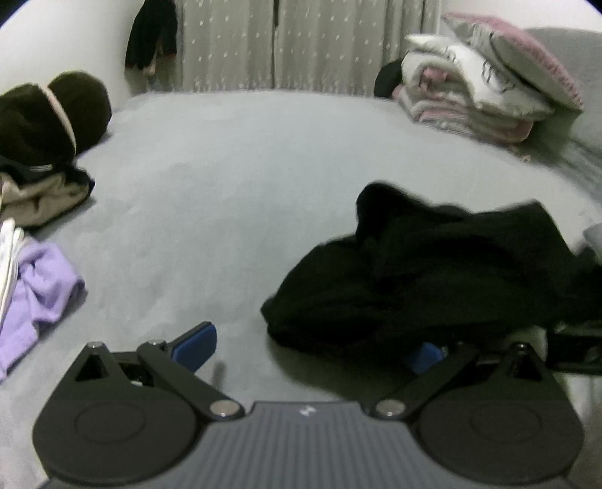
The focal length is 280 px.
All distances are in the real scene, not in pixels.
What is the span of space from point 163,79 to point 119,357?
2741 mm

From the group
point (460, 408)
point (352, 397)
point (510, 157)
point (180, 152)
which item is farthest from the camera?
point (510, 157)

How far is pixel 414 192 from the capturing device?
0.370 meters

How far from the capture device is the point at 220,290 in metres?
0.207

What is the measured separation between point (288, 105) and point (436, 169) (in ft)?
1.969

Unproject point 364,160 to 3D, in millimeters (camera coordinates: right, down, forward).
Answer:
(97, -169, 457)

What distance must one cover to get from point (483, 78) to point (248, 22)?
1992mm

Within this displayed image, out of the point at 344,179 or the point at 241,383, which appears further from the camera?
the point at 344,179

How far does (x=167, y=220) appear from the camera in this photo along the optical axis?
0.912ft

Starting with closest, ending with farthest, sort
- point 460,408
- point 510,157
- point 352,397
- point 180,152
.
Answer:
point 460,408 → point 352,397 → point 180,152 → point 510,157

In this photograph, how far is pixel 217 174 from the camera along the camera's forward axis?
14.84 inches

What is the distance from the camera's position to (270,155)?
0.446 meters

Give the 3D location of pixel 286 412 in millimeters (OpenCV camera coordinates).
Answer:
(-5, 36, 58)

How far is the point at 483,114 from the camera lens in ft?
2.316

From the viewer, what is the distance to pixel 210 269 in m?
0.225

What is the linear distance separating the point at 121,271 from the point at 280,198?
0.642 feet

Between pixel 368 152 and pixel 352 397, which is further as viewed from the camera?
pixel 368 152

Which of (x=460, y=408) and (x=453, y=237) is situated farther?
(x=453, y=237)

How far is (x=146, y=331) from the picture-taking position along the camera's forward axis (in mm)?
170

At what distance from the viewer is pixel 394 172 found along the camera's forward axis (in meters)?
0.421

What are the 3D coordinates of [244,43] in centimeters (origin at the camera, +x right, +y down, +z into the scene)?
(-52.0, -176.0, 175.9)

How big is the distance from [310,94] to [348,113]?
1.469ft

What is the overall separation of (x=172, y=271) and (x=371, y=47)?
7.801 feet
